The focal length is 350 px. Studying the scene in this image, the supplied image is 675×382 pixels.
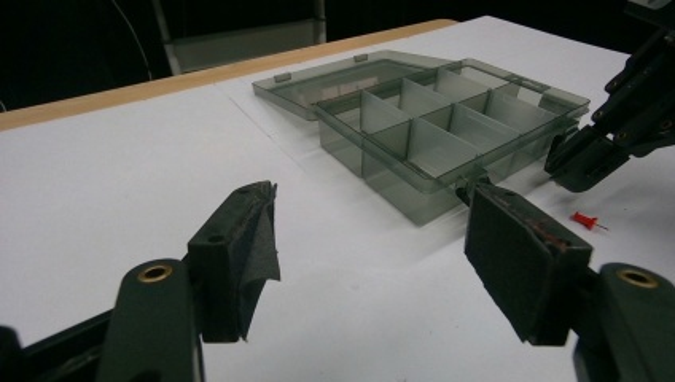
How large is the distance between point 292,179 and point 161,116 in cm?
17.9

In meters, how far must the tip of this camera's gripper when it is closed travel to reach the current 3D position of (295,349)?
0.10

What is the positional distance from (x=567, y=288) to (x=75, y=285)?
0.24 meters

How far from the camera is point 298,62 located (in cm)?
48.7

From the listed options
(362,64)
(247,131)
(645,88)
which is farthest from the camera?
(362,64)

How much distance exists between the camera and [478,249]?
0.09 m

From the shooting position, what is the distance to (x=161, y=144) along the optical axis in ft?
1.04

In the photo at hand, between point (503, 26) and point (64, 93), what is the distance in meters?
1.54

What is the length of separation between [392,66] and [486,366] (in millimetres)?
381

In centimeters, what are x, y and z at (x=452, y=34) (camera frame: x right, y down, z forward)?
(18.9, -25.9, 56.6)

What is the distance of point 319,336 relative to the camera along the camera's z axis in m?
0.18

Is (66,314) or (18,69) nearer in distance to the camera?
(66,314)

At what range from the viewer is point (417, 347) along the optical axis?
0.563 ft

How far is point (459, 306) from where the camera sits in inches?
7.44

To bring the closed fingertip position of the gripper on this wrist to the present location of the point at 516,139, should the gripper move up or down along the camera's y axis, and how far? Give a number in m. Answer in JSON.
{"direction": "up", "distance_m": 0.044}

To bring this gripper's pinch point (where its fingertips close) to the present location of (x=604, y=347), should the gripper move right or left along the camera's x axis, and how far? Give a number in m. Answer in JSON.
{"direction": "right", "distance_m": 0.036}

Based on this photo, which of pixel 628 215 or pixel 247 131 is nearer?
pixel 628 215

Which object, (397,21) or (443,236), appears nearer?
(443,236)

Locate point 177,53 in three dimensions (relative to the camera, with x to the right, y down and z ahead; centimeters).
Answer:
(-72.0, -62.0, 153.9)

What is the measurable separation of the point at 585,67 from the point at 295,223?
460mm

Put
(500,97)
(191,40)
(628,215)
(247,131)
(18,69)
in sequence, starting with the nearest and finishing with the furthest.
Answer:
(628,215) → (500,97) → (247,131) → (18,69) → (191,40)

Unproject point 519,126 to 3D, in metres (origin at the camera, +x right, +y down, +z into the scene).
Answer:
(0.156, -0.056, 0.295)

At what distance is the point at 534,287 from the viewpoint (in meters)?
0.07

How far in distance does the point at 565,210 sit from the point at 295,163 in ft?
0.69

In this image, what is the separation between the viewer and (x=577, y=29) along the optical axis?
2.924 ft

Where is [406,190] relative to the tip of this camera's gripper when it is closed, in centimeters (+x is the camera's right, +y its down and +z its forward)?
(3.7, -0.8, 12.0)

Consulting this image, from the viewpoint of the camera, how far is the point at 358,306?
189 mm
